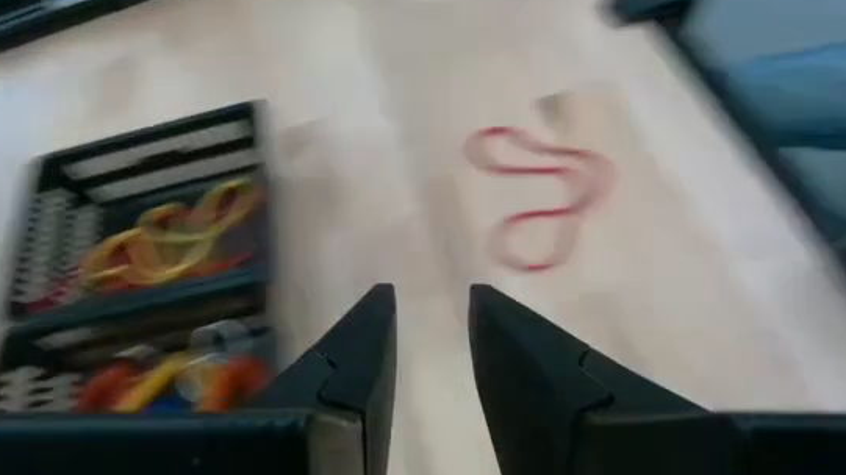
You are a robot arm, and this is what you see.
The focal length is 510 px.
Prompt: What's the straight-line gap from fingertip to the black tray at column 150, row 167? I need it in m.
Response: 0.278 meters

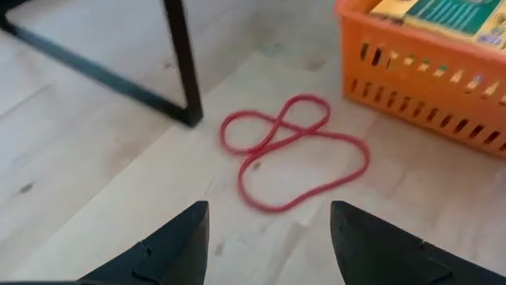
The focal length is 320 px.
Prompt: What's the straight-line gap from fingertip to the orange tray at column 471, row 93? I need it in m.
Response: 0.117 meters

